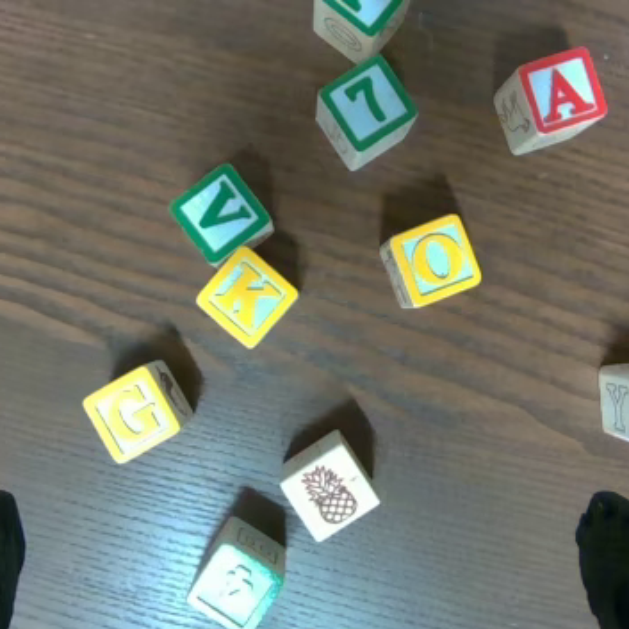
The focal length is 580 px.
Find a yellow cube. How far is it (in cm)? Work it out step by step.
Position in the image: (248, 294)
Edges: (217, 271), (276, 323)
Apparent size = √((276 − 217)² + (323 − 271)²) = 79 px
Real size ≈ 3.1 cm
Depth = focal length × real size ÷ apparent size = 580 × 3.1 ÷ 79 = 22.8 cm
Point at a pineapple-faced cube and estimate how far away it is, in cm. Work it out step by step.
Position in the image: (328, 489)
Edges: (294, 508), (361, 465)
Apparent size = √((361 − 294)² + (508 − 465)²) = 80 px
Real size ≈ 3.2 cm
Depth = focal length × real size ÷ apparent size = 580 × 3.2 ÷ 80 = 23.2 cm
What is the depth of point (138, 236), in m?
0.258
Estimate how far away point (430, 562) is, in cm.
25.9
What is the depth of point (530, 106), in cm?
22.8
